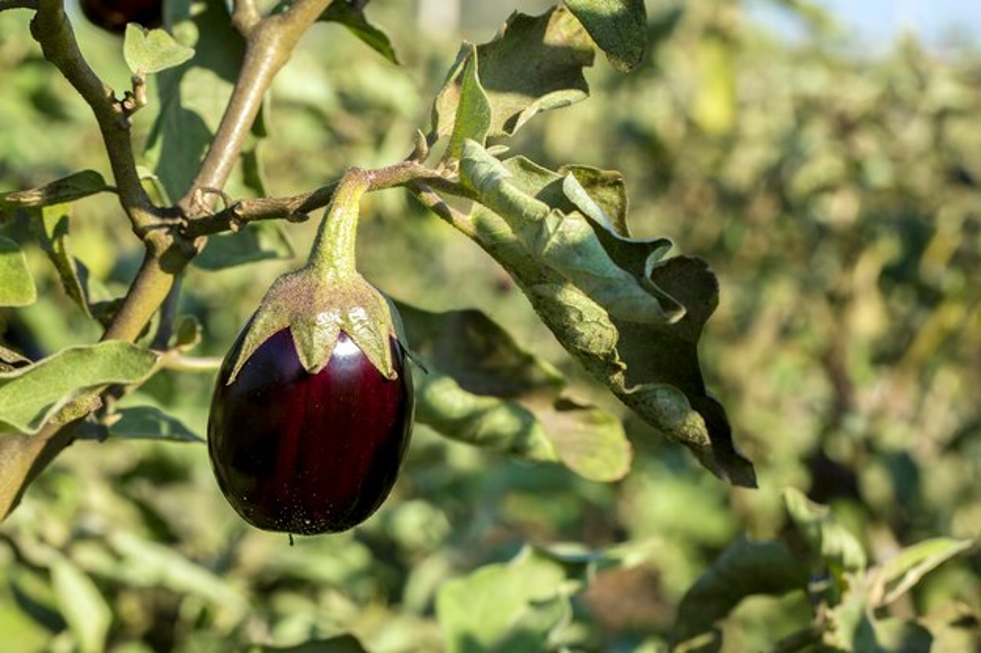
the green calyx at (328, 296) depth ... 35.9 in
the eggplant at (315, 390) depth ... 35.7 in
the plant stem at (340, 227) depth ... 35.2 in
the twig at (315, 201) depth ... 35.3 in
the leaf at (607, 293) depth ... 33.1 in
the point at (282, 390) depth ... 35.6 in
